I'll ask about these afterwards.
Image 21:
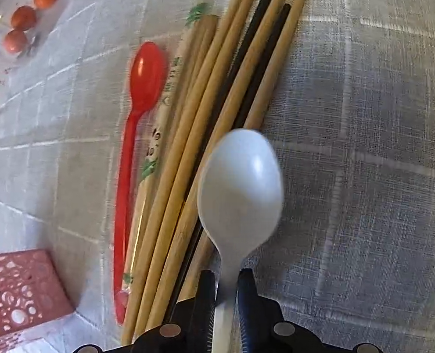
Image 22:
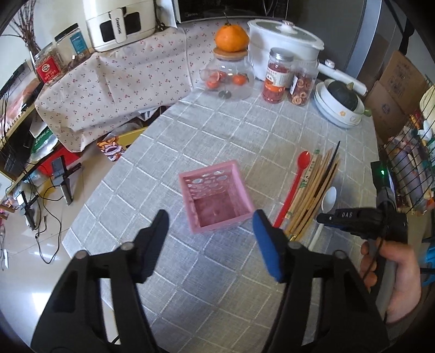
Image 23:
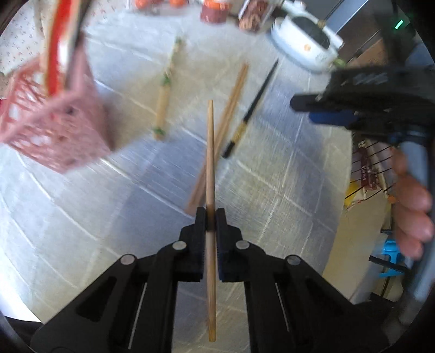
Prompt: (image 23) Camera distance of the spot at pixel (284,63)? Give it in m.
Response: About 0.267 meters

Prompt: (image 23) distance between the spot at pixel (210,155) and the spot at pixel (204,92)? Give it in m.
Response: About 0.109 meters

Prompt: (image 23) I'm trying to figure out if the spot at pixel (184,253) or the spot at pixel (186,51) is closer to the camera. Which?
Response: The spot at pixel (184,253)

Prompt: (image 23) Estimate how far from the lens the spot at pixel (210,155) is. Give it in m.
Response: About 0.138 meters

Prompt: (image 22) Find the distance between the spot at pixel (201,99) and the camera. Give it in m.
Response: About 0.410 meters

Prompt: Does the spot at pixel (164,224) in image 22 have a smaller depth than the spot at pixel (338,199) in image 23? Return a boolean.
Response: True

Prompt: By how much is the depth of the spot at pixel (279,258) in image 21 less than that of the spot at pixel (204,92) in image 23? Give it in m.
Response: 0.081 meters

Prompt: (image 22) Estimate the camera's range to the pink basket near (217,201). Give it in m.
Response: About 0.284 meters

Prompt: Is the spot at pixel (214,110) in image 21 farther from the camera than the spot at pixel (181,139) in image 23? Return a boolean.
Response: False

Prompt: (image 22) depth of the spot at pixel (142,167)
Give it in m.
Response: About 0.324 meters

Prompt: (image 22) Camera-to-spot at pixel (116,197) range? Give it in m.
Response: About 0.296 meters

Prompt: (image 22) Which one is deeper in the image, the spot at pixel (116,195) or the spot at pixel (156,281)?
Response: The spot at pixel (116,195)

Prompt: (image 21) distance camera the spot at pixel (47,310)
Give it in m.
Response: About 0.169 meters

